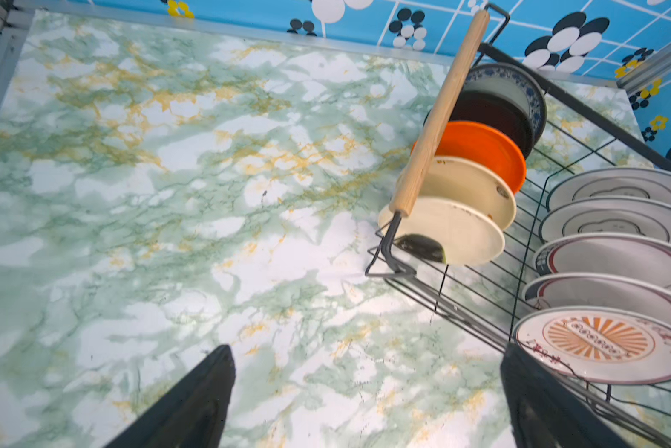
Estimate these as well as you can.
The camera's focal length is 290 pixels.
<question>am i left of the dish rack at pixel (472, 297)</question>
<answer>yes</answer>
<question>Measured only along the gripper's pointing direction, how far away from the fingertips is the white plate at pixel (605, 345)? Answer in cm.</question>
<answer>17.4cm</answer>
<question>Could you tell me the side and height adjustment to line the gripper up with the blue-patterned plate at pixel (503, 80)? Answer in cm.</question>
<answer>right: 19.3cm and up: 4.5cm</answer>
<question>What advance is still needed to bring the fingertips level with the blue-patterned plate at pixel (503, 80)? Answer in cm.</question>
<answer>35.4cm</answer>
<question>How far sideways must you move the gripper to be aligned with the white plate at pixel (605, 345)? Answer in cm.</question>
<answer>right: 29.9cm</answer>
